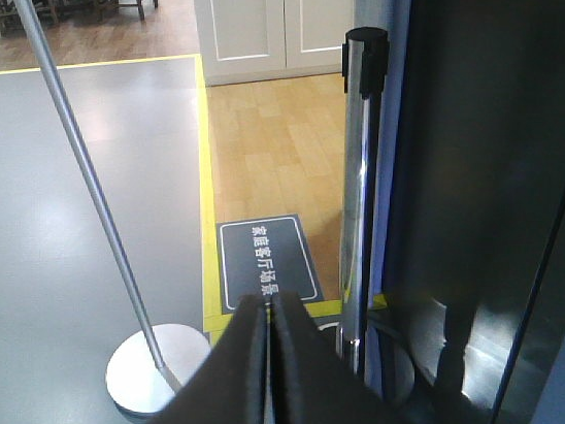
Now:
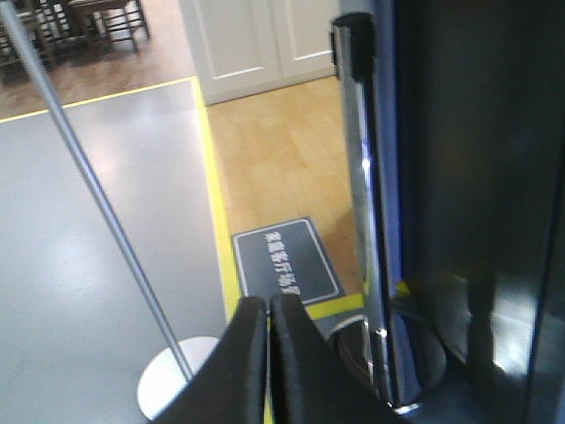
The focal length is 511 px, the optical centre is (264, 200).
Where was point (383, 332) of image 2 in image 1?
[356, 342]
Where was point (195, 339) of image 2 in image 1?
[169, 326]
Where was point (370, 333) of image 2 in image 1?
[344, 342]
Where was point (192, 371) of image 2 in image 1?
[164, 359]
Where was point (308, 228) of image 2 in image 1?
[295, 226]
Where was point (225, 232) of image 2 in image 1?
[211, 219]
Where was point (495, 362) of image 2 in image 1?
[463, 393]
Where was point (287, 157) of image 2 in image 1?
[282, 150]
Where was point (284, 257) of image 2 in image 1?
[267, 253]
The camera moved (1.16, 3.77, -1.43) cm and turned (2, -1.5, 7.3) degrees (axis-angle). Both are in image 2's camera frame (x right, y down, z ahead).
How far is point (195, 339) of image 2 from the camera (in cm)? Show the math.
In image 1: (169, 326)
Lens distortion: small
Corrected for the turn = (169, 326) rotated by (-2, 1.5, -7.3) degrees = (200, 355)
Parallax in y = 355 - 339 = 16 px
Pixels from centre = 355 - 200 = 155 px
Depth = (focal length * move down - pixels from centre * move ahead) / parallax = (511 * 3.77 - 155 * (-1.43)) / 16 = (1926.47 - (-221.65)) / 16 = 2148.12 / 16 = 134.3 cm
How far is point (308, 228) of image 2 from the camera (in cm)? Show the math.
In image 1: (295, 226)
Lens distortion: small
Corrected for the turn = (295, 226) rotated by (-2, 1.5, -7.3) degrees = (313, 239)
Parallax in y = 239 - 228 = 11 px
Pixels from centre = 239 - 200 = 39 px
Depth = (focal length * move down - pixels from centre * move ahead) / parallax = (511 * 3.77 - 39 * (-1.43)) / 11 = (1926.47 - (-55.77)) / 11 = 1982.24 / 11 = 180.2 cm
